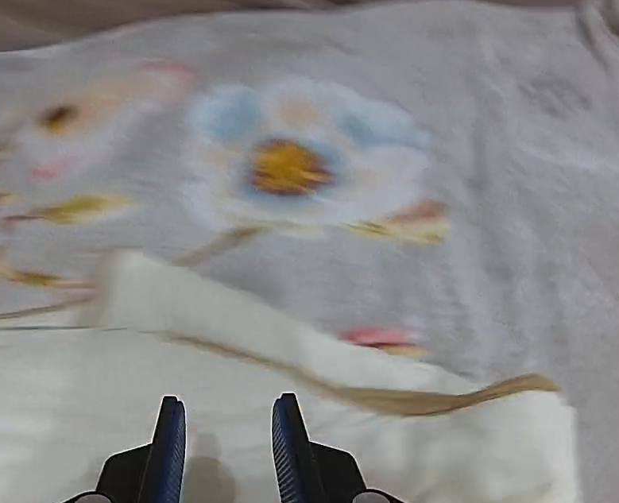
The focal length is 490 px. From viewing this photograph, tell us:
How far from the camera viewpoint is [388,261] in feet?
0.88

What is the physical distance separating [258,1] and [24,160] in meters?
0.29

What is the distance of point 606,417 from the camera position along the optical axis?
0.19 m

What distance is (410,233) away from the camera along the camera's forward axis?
0.926 ft

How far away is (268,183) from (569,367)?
8.35 inches

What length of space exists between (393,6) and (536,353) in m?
0.39

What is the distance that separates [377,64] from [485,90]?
3.69 inches

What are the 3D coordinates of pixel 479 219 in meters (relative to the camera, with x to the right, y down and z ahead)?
(0.102, -0.020, 0.281)

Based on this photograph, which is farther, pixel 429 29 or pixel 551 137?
pixel 429 29

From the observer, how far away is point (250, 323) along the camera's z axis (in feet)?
0.68

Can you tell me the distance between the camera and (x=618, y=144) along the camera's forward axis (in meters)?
0.32

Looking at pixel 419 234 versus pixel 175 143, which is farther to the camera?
pixel 175 143

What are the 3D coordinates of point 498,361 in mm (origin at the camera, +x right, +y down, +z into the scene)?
(91, 50, 218)

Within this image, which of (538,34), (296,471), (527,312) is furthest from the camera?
(538,34)

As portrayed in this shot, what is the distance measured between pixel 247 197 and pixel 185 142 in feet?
0.24

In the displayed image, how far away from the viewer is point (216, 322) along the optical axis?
0.21 meters

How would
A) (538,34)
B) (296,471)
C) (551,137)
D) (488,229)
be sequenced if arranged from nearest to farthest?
(296,471) < (488,229) < (551,137) < (538,34)

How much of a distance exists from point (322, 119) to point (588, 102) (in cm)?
22.7

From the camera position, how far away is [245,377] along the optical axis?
173 millimetres

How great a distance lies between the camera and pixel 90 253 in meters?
0.30

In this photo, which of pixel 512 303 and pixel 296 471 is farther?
pixel 512 303

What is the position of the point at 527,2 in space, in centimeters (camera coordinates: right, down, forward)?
(25.3, -27.7, 46.1)

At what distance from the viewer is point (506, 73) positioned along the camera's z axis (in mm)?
382
